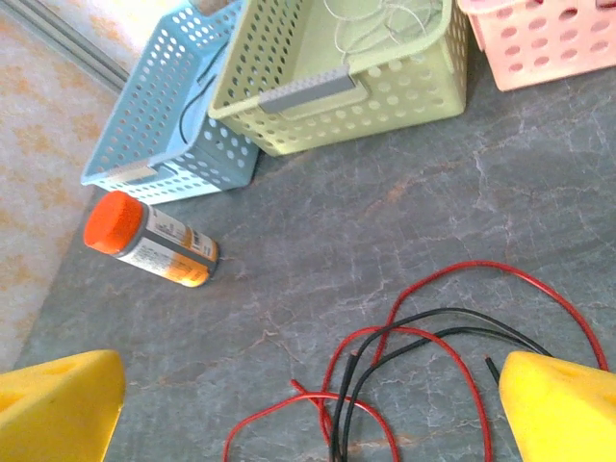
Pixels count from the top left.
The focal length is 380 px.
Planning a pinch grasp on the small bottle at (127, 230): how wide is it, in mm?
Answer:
50 mm.
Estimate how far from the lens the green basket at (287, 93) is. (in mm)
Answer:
274 mm.
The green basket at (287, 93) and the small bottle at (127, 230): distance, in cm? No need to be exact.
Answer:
16 cm.
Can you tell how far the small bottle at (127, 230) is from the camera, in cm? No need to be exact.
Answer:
30 cm.
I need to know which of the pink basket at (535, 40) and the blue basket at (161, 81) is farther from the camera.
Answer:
The blue basket.
